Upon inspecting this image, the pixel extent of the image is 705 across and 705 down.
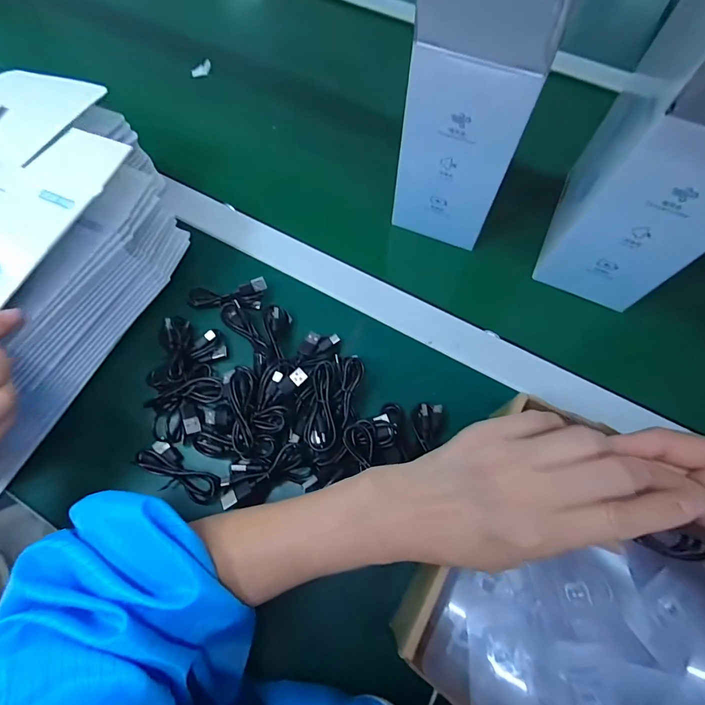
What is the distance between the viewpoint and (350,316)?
1.276ft

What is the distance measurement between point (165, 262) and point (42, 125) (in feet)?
0.47

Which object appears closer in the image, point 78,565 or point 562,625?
point 78,565

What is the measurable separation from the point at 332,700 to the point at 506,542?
5.60 inches

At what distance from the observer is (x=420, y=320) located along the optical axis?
386 millimetres

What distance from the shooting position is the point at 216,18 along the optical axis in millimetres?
767

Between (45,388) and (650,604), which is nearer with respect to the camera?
(650,604)

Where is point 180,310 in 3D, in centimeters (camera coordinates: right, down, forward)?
(-16.9, -4.2, 38.5)

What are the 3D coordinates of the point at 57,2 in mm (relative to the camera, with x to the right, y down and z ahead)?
(-535, -633, 709)

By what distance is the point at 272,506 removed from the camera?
25.3 centimetres

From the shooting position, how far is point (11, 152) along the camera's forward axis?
0.33 metres

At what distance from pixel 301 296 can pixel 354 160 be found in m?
0.20

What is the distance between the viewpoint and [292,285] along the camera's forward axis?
0.40 meters

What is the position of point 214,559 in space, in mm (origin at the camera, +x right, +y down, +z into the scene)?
(-83, 123, 234)

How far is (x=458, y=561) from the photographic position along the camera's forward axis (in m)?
0.21

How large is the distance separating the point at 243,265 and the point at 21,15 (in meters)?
0.75

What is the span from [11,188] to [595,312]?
54.2cm

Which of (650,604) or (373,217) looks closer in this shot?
(650,604)

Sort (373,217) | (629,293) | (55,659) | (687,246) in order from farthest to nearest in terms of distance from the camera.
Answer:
(373,217) > (629,293) > (687,246) > (55,659)

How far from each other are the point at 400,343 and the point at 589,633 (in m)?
0.25

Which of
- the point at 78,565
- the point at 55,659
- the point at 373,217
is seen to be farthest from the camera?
the point at 373,217

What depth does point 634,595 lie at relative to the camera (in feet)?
0.79

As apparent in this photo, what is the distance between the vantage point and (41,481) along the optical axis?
33.5 centimetres
